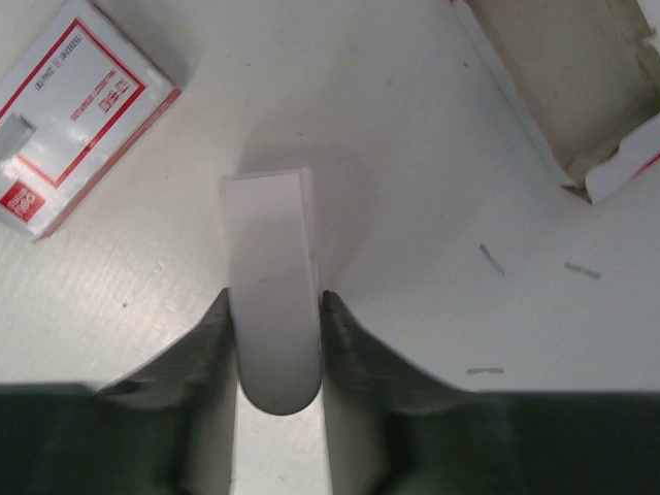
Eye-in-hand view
The white stapler is how far from the camera? around 11.2 centimeters
Let's figure out how wide the white stapler is. around 2.3 centimeters
What would a ruler say the white stapler is, lengthwise? around 6.2 centimeters
Measure the white stapler seen at x=272, y=277 to the empty opened cardboard sleeve seen at x=579, y=92, straight line. around 10.7 centimeters
